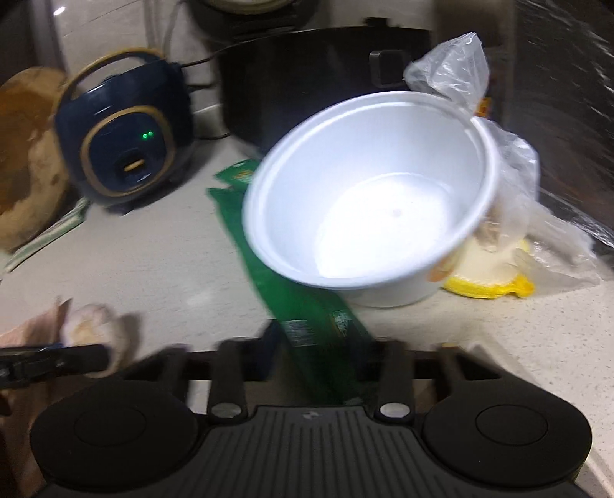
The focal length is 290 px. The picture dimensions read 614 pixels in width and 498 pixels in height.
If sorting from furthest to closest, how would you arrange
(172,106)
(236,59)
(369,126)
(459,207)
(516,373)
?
(172,106)
(236,59)
(369,126)
(459,207)
(516,373)

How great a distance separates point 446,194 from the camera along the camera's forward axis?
17.4 cm

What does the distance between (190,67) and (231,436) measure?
0.60m

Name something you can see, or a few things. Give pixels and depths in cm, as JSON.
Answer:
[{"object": "white bowl", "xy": [376, 192], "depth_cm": 20.1}, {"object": "green wrapper", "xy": [303, 318], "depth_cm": 16.2}, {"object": "garlic", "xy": [94, 326], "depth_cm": 14.2}]

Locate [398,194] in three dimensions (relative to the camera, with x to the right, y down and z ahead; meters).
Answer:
(0.061, -0.044, 0.193)

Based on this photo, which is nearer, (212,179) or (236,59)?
(236,59)

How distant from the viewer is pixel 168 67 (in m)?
0.28

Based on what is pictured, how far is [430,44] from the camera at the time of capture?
237 mm

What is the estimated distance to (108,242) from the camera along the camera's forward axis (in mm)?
295

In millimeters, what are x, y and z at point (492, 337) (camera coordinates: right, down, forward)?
(111, 50, 146)

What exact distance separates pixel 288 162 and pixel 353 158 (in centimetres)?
4.9

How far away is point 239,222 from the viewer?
0.796ft

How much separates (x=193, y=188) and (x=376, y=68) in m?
0.27

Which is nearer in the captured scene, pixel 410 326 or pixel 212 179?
pixel 410 326

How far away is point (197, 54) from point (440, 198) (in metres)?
0.54

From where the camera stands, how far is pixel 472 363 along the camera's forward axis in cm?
7.5

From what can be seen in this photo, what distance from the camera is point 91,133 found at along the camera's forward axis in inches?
9.05

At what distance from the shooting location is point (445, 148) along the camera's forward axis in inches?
6.65
